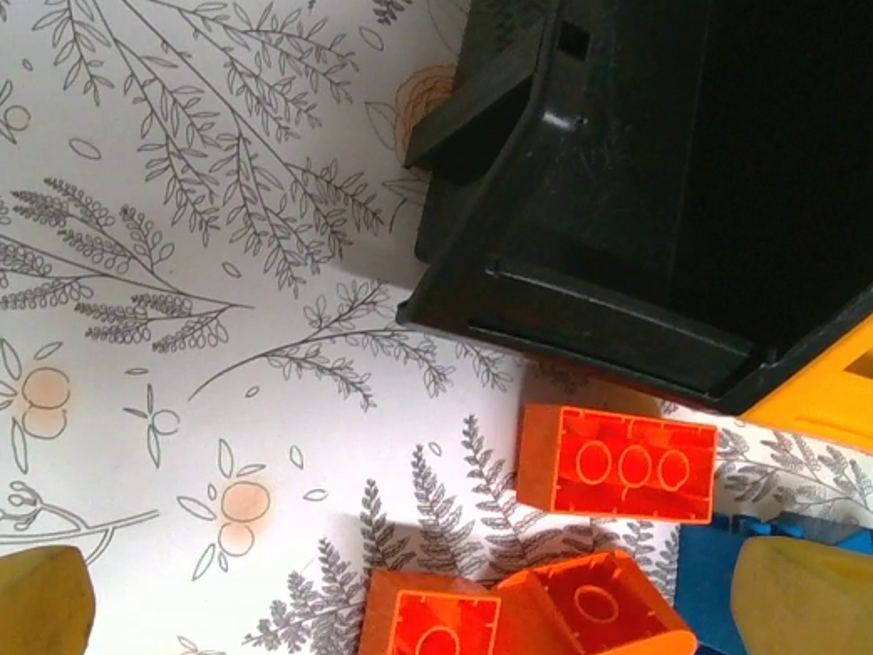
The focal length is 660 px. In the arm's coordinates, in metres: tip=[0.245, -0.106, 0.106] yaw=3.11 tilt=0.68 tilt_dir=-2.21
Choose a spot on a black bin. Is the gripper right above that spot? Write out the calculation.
Black bin: at (666, 146)
Spot straight below the gripper: (269, 488)
Offset right in the picture ≈ 0.144 m
Offset up in the picture ≈ 0.114 m
Picture right, in the arm's axes = (cos(yaw), sin(yaw)) = (cos(3.11), sin(3.11)) = (-1.000, 0.032)
Picture up, in the arm's axes = (-sin(yaw), cos(yaw)) = (-0.032, -1.000)
Move = offset right × picture right + offset up × picture up = 0.144 × (-1.000, 0.032) + 0.114 × (-0.032, -1.000) = (-0.148, -0.109) m
New position = tip + move = (0.245, -0.106) + (-0.148, -0.109) = (0.097, -0.215) m
Distance to move = √((-0.148)² + (-0.109)²) = 0.184 m
Lined up (within 0.02 m)? 0.184 ≥ 0.02, so no
